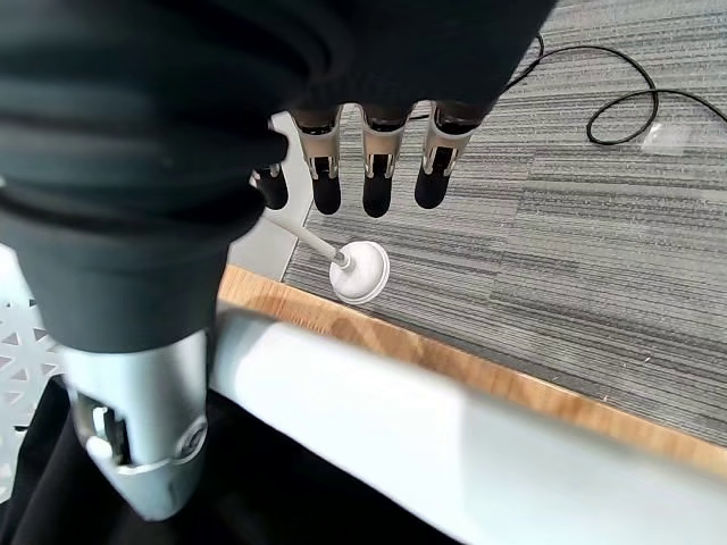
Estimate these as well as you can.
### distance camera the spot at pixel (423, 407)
It's 6.2 cm away.

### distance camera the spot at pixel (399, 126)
It's 12.5 cm away.

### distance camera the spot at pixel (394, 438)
It's 6.2 cm away.

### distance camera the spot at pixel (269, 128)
It's 6.0 cm away.

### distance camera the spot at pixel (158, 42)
It's 3.8 cm away.

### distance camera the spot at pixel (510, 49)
It's 6.1 cm away.

